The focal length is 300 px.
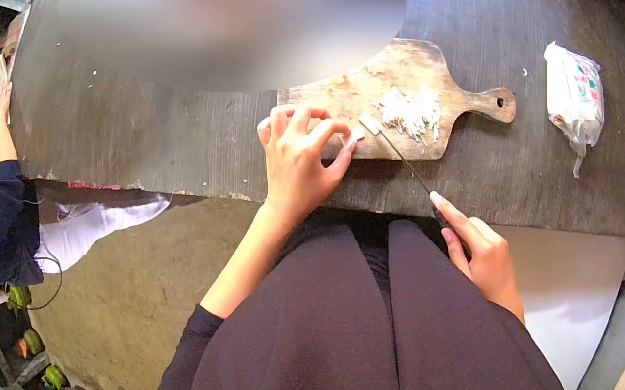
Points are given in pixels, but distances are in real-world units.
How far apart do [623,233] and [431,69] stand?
0.51 metres

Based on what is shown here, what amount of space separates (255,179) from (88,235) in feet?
2.69

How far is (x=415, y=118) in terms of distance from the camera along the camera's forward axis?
13.57 inches

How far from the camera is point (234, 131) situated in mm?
389

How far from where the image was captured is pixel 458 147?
1.175ft

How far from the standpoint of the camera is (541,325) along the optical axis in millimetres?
481

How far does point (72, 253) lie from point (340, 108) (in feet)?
3.06

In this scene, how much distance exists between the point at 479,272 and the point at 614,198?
383mm

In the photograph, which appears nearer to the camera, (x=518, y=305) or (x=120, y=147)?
(x=518, y=305)

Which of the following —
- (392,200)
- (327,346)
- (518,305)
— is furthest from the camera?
(392,200)

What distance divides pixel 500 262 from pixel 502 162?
162 mm

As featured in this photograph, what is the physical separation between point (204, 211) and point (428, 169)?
4.173 feet

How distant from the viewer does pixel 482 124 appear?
34.9cm

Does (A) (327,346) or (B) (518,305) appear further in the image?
(B) (518,305)

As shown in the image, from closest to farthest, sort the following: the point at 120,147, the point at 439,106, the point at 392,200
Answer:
the point at 439,106, the point at 392,200, the point at 120,147

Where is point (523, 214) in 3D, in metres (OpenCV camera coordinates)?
(0.305, 0.027, 0.357)

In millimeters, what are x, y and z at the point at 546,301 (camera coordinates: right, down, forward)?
(529, 242, 496)

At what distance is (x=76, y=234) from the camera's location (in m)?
0.73

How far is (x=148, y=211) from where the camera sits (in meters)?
1.21

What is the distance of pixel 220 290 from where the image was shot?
0.34m

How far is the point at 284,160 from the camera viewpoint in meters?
0.32

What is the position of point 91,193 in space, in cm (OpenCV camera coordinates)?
(-75.3, -1.3, 81.1)

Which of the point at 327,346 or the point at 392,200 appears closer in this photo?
the point at 327,346
